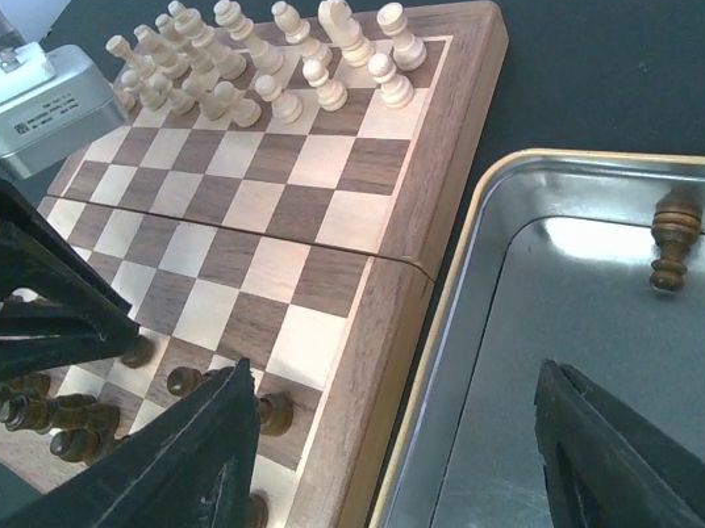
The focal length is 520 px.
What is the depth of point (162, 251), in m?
0.28
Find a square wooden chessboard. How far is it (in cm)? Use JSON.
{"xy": [283, 246], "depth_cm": 24.1}
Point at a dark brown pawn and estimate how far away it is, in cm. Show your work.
Pixel: (678, 220)
Opposite edges: (663, 289), (681, 199)
Size in pixels = √((681 − 663)² + (289 − 199)²) = 92 px
Actual size ≈ 3.1 cm
Depth = focal length × actual size ÷ size in pixels = 520 × 3.1 ÷ 92 = 17.5 cm
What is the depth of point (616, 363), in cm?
18.1
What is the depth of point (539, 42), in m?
0.26
